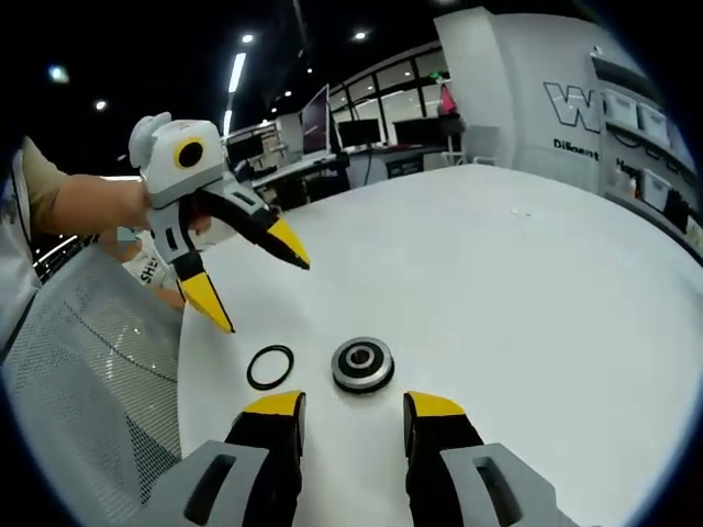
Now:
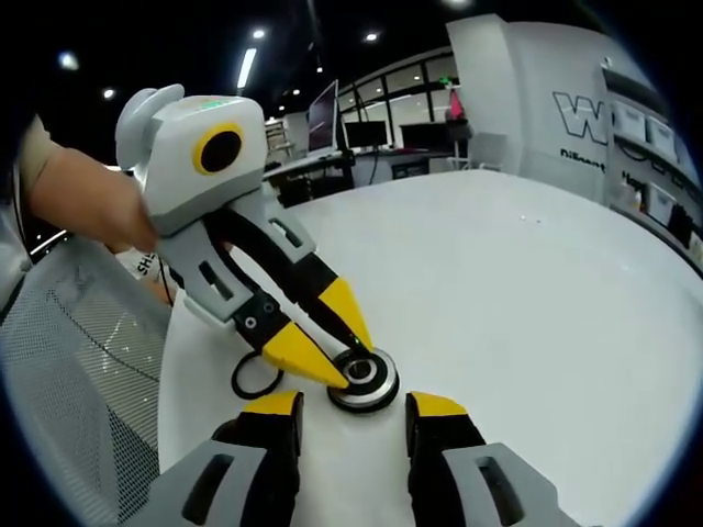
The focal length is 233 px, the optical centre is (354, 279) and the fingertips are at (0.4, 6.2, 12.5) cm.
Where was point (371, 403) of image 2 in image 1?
[370, 384]
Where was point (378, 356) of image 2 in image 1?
[375, 344]
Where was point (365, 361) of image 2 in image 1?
[364, 349]
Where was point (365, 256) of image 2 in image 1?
[360, 254]
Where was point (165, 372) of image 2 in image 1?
[181, 373]
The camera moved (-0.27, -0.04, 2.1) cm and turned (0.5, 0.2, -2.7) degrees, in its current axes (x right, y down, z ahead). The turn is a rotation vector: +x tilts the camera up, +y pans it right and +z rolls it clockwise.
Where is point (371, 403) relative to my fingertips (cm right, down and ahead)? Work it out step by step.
Match in image 1: (370, 384)
Lens distortion: too large to triangulate
Estimated depth ≈ 11.4 cm
Right of the camera ≈ 0.9 cm
Down from the camera ≈ 6.7 cm
Offset = (right, down, depth) - fingertips = (0.9, 6.7, 11.4) - (0.4, 6.2, 12.5) = (0.5, 0.5, -1.1) cm
Between the fingers? yes
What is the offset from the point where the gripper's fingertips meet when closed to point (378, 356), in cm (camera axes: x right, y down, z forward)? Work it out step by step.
Match in image 1: (375, 344)
Lens distortion: too large to triangulate
Estimated depth ≈ 13.4 cm
Right of the camera ≈ 1.4 cm
Down from the camera ≈ 4.6 cm
Offset = (right, down, depth) - fingertips = (1.4, 4.6, 13.4) - (0.4, 6.2, 12.5) = (1.0, -1.6, 0.9) cm
Between the fingers? maybe
